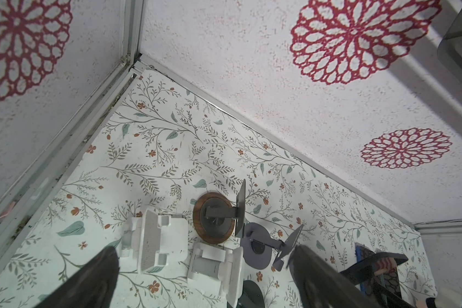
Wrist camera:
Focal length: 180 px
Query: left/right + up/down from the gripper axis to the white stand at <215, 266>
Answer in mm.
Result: 13 millimeters right, 176 millimeters down
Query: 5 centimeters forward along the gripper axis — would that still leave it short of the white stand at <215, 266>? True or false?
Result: true
